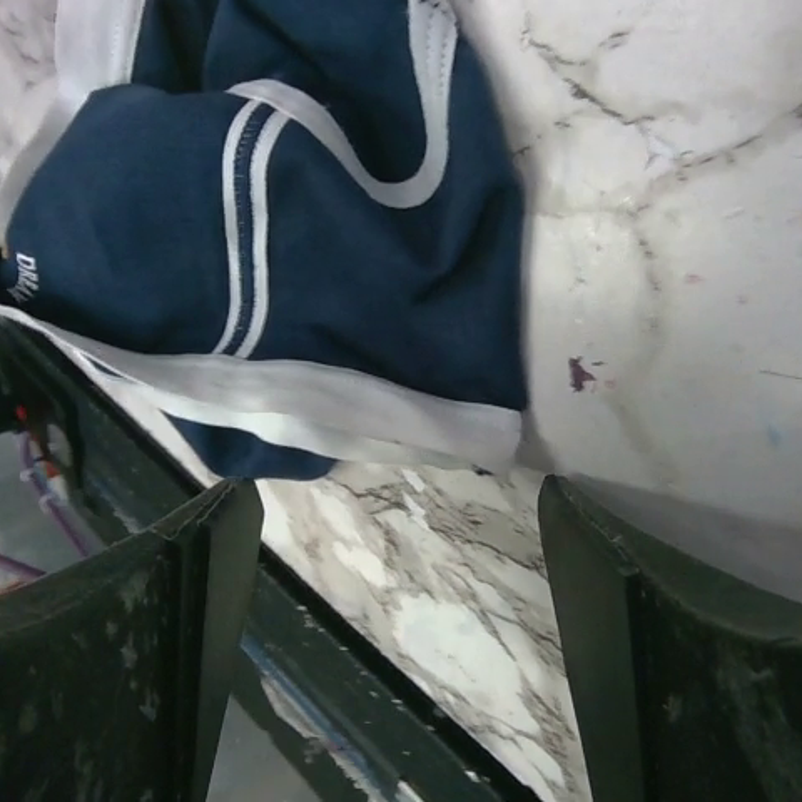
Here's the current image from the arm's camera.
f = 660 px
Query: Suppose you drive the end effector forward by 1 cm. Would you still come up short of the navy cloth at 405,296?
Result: yes
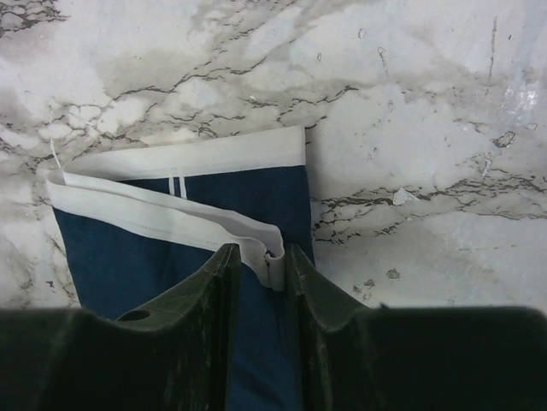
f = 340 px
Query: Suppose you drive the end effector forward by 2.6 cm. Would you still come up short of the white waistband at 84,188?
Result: yes
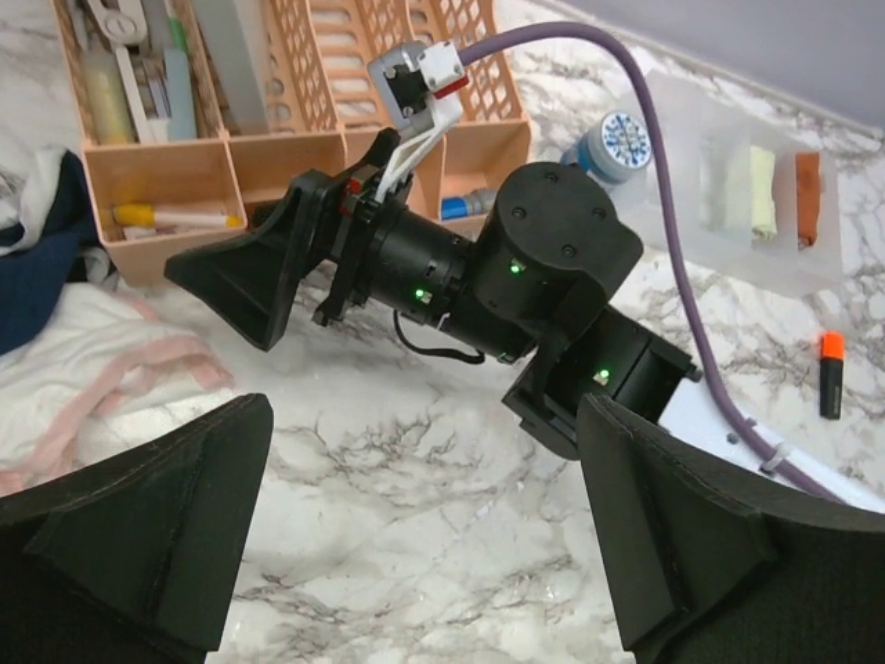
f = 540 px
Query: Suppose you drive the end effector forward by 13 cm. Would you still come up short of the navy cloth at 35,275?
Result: yes
